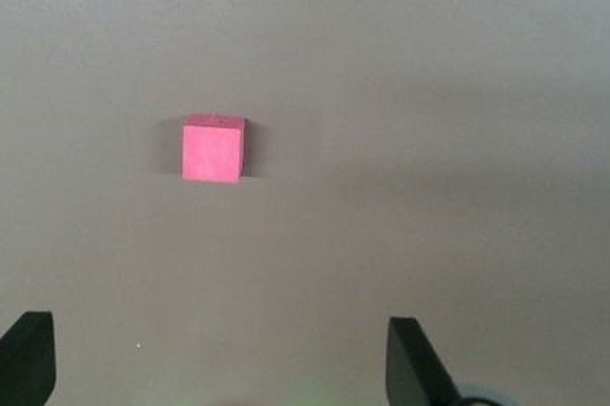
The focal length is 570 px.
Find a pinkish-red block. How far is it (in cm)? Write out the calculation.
Pixel: (212, 158)
Edge pixels: (184, 146), (242, 149)
Apparent size = √((242 − 184)² + (149 − 146)²) = 58 px
Actual size ≈ 6.1 cm
Distance = focal length × actual size / apparent size = 570 × 6.1 / 58 = 59.9 cm
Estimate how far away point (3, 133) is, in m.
0.661
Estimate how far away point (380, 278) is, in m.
0.682
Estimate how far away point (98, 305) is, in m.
0.708
